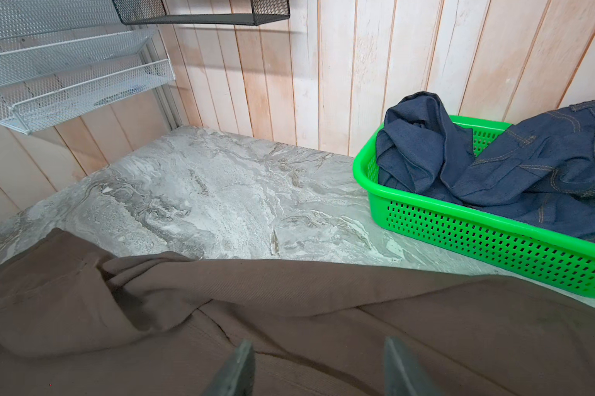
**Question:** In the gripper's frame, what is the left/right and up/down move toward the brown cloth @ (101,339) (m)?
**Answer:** To line the gripper up with the brown cloth @ (101,339) in its own frame, it should move 0.254 m left and 0.187 m down.

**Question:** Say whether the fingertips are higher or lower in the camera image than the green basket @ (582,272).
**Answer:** In the camera image, the fingertips appear lower than the green basket @ (582,272).

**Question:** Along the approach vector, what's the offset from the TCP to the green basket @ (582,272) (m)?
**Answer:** Depth-wise, along the approach, the green basket @ (582,272) lies in front of the fingers by 0.160 m.

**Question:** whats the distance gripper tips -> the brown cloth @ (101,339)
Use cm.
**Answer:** Straight-line range from the fingertips to the brown cloth @ (101,339): 34.9 cm.

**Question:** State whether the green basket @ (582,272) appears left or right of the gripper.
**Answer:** In the photo, the green basket @ (582,272) is found to the right of the gripper.

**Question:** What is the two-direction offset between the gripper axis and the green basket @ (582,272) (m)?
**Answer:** The in-plane displacement from the gripper axis to the green basket @ (582,272) amounts to 0.298 m right and 0.104 m down.

